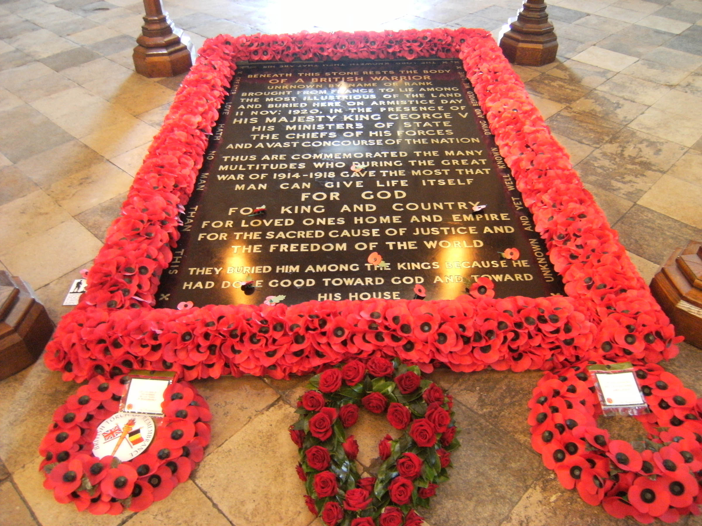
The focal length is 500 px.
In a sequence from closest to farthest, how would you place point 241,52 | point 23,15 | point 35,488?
point 35,488, point 241,52, point 23,15

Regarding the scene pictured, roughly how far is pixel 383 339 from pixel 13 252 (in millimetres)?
2672

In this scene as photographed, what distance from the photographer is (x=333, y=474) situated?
1.99 metres

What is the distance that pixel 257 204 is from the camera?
345 centimetres

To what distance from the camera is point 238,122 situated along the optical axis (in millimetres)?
4359

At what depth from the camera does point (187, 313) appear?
2.58 m

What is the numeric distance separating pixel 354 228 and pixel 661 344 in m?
1.78

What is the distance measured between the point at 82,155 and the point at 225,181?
1.64 metres

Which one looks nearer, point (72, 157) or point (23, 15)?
point (72, 157)

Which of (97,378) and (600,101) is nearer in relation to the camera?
(97,378)

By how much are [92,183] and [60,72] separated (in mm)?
2769

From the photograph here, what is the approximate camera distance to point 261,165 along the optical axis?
12.5 feet

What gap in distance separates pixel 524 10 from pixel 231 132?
3.77 meters

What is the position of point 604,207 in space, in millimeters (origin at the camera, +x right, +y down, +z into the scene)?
(1858, -406, 3689)

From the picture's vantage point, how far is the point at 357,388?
7.70 feet

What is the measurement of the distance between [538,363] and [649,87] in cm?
434

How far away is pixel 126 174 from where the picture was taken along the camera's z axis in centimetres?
414

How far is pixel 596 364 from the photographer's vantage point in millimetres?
2430

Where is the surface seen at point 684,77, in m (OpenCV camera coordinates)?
(3.69, -2.06, 5.58)

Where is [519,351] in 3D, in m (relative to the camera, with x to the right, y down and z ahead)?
(0.84, 0.44, 2.51)

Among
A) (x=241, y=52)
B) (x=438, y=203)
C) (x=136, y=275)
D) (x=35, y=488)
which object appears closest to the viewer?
(x=35, y=488)

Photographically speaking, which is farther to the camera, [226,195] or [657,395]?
[226,195]

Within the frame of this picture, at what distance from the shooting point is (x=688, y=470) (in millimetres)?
2018
